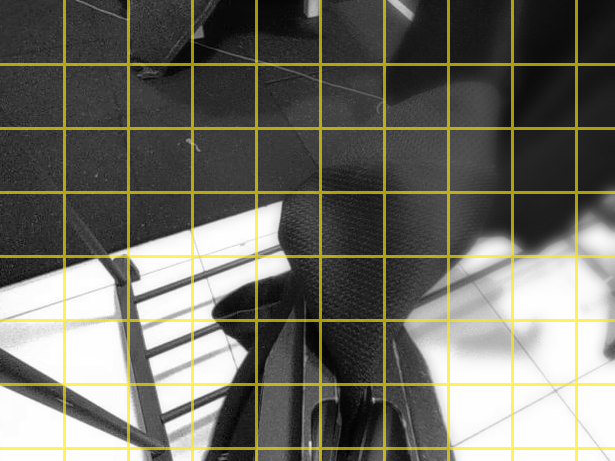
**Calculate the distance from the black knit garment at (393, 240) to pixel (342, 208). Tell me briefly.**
~0.013m

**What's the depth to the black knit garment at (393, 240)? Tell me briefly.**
0.071m.

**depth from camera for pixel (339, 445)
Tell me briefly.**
Its depth is about 0.068m.

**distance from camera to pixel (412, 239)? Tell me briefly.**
Approximately 0.070m.

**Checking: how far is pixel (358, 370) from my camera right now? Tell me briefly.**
That's 0.068m.

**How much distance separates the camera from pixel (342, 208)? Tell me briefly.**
About 0.079m.

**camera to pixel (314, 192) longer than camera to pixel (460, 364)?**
Nope

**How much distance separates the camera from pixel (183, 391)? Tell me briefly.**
Maybe 0.702m.

